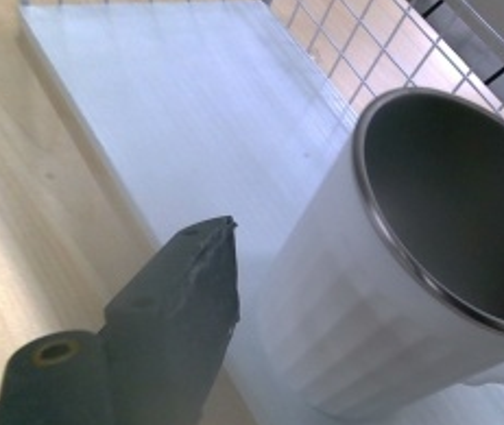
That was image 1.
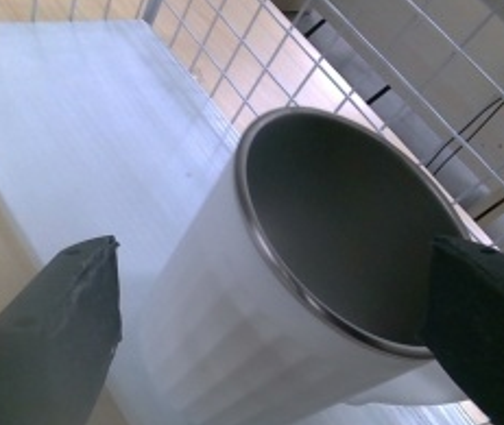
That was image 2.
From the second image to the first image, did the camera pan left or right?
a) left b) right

a

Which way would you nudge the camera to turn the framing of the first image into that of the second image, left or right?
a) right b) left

a

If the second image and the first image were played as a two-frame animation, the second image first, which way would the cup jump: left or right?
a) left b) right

b

